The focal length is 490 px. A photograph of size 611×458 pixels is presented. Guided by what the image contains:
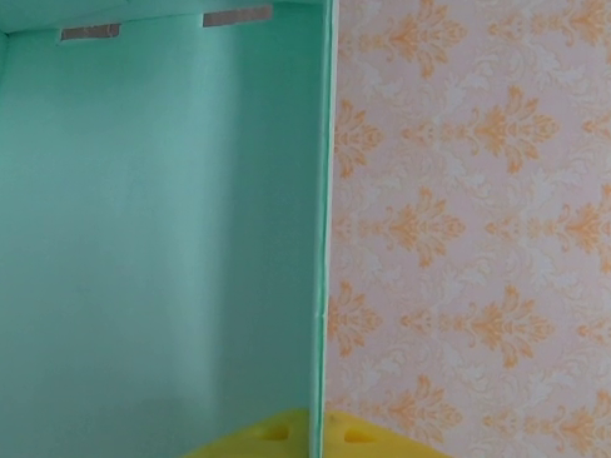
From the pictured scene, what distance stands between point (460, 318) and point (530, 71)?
0.184 metres

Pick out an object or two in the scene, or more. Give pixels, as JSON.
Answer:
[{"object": "box", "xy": [152, 268]}]

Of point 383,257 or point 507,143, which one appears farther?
point 383,257

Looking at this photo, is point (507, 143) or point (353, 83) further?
point (353, 83)

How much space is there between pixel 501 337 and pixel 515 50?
0.206 m

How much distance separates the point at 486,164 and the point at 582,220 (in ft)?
0.251

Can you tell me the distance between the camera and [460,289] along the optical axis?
360mm

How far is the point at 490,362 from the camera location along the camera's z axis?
353mm

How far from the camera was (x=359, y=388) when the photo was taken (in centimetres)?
38.5

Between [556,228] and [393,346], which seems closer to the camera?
[556,228]

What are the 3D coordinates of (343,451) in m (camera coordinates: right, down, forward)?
(0.006, 0.034, 0.074)

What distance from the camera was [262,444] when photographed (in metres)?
0.076

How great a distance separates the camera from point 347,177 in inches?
15.21

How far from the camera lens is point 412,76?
37.1cm

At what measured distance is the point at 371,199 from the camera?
381 millimetres

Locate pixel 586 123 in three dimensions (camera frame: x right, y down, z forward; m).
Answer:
(0.194, -0.073, 0.333)

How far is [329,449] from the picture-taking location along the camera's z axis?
7.4 cm

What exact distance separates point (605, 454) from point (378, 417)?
0.162 meters
